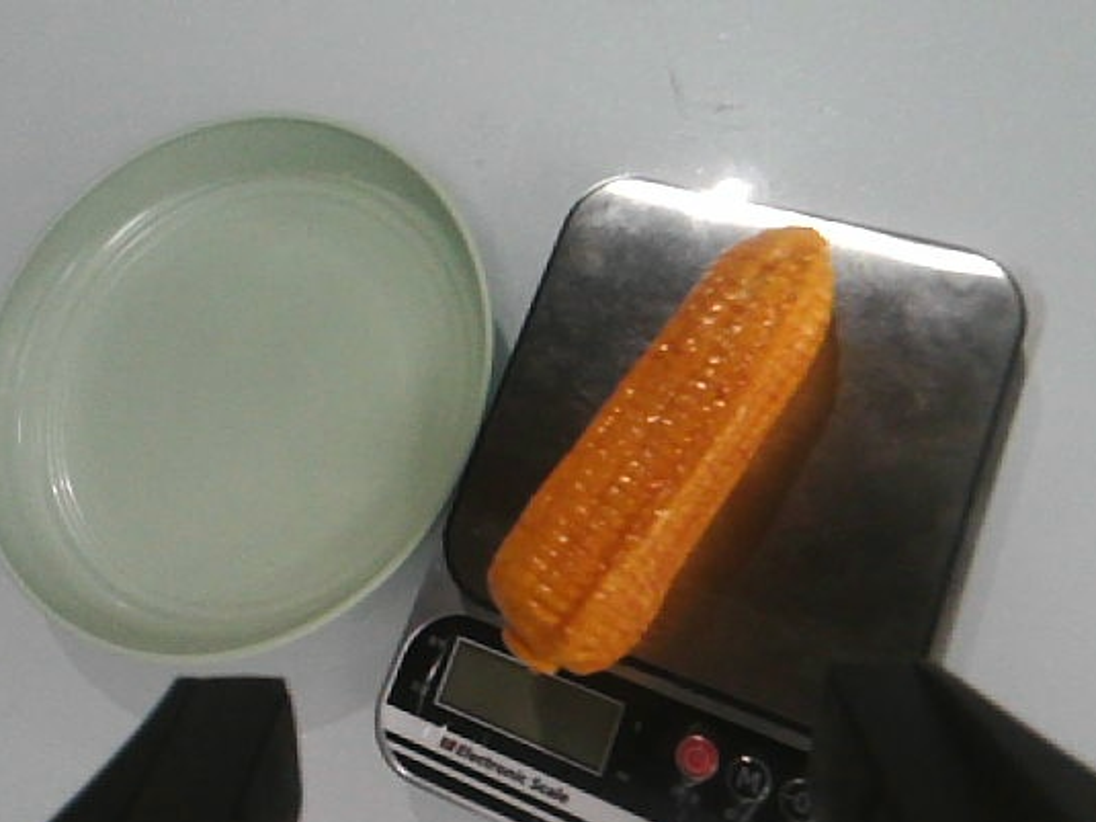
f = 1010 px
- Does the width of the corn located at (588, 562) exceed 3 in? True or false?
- False.
